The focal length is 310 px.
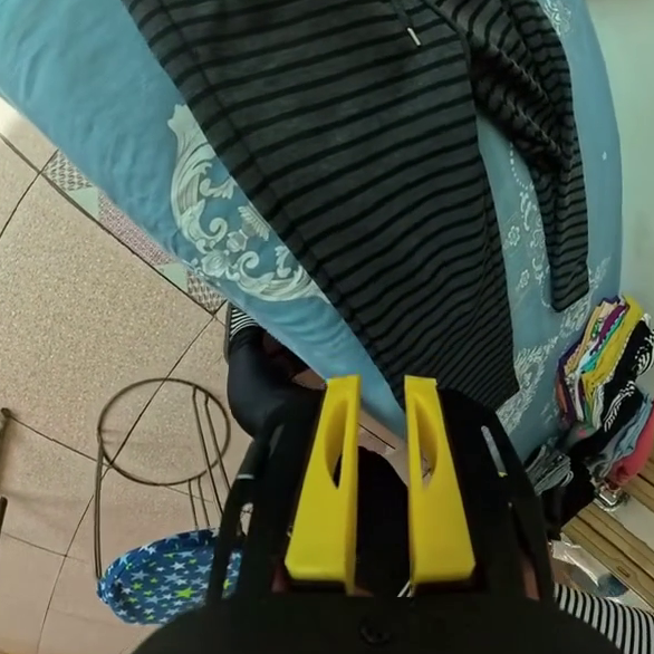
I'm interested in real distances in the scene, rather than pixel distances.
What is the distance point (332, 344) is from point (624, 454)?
6.885ft

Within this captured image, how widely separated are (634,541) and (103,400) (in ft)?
12.222

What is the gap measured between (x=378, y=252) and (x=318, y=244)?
4.64 inches

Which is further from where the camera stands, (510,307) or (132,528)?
(132,528)

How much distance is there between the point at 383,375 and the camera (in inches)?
26.80

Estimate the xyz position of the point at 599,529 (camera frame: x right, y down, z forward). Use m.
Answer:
(2.138, 1.514, 1.482)

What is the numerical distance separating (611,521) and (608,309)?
180.5cm

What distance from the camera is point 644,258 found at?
43.73 inches

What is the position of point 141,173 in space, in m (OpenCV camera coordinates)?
(-0.278, -0.236, 0.407)

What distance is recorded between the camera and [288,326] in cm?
60.0

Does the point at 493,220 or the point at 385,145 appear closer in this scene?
the point at 385,145

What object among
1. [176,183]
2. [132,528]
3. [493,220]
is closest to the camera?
[176,183]

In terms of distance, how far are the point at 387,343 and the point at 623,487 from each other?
2.593 m

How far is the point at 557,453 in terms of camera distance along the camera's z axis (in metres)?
1.619

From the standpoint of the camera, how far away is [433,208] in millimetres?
577

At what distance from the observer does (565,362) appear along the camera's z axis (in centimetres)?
127.9

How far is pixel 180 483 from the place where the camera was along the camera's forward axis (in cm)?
176.9

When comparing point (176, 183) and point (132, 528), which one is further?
point (132, 528)

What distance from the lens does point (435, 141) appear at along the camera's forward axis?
51.2 cm

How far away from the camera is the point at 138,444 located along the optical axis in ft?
5.153

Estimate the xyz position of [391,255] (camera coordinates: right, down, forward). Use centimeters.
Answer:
(11.5, -13.6, 57.7)

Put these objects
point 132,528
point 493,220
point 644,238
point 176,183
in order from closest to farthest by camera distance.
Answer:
1. point 176,183
2. point 493,220
3. point 644,238
4. point 132,528

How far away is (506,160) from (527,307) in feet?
1.683
